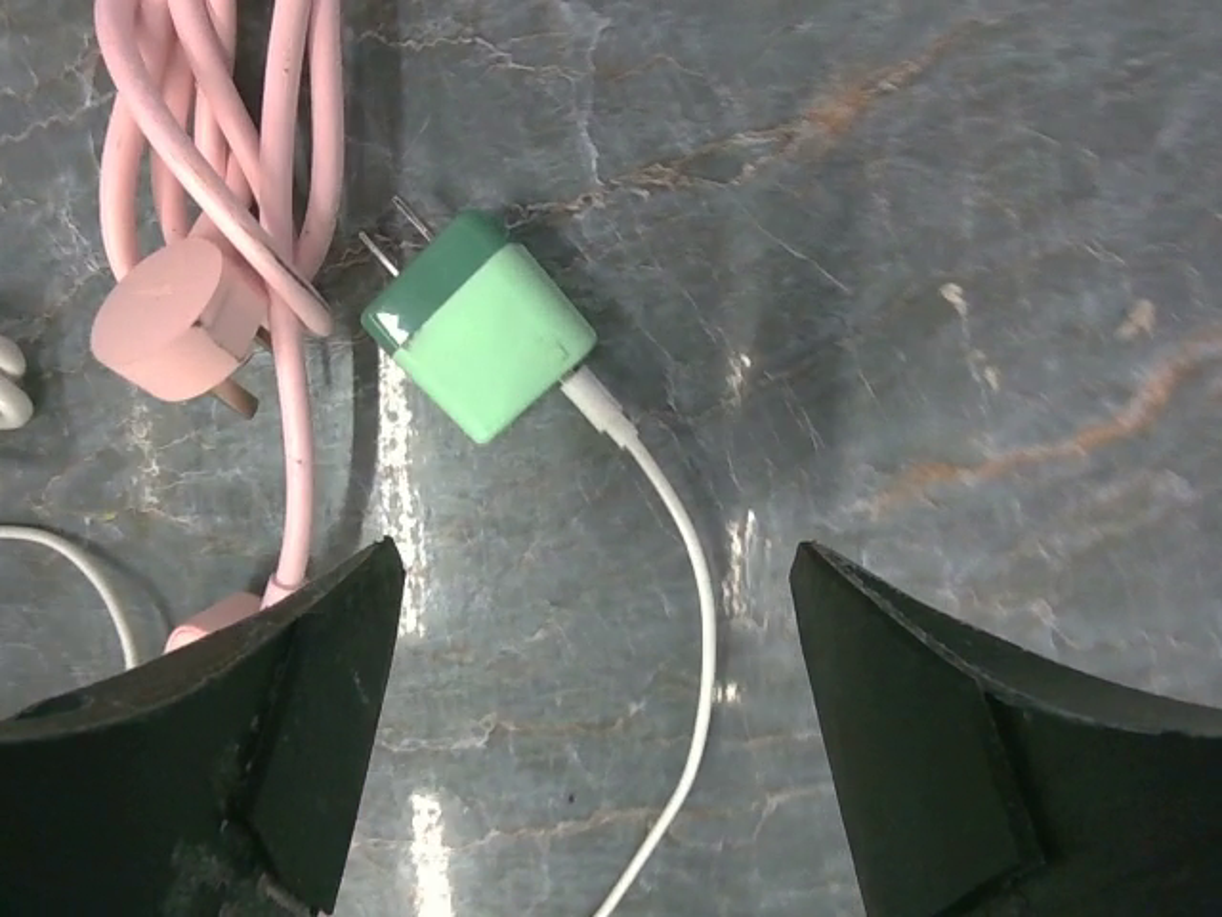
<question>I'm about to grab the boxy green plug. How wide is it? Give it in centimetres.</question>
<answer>4.4 centimeters</answer>
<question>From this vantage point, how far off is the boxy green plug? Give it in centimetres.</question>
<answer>17.8 centimeters</answer>
